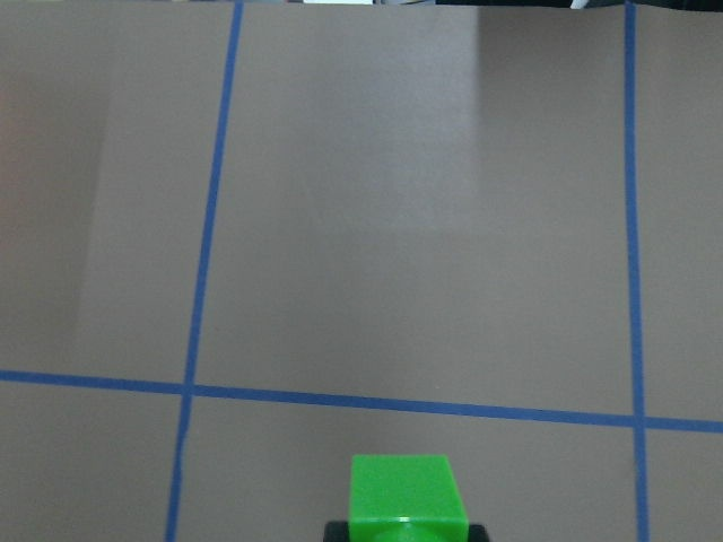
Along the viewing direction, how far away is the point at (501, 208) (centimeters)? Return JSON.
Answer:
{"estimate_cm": 49.5}
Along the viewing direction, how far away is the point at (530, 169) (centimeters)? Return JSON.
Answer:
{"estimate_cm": 50.0}
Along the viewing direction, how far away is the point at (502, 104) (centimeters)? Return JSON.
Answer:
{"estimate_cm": 51.5}
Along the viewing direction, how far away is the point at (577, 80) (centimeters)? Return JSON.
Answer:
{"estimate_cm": 51.5}
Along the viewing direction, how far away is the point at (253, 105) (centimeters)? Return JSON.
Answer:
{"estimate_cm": 53.1}
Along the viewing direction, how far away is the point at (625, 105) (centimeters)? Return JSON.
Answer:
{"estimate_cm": 50.8}
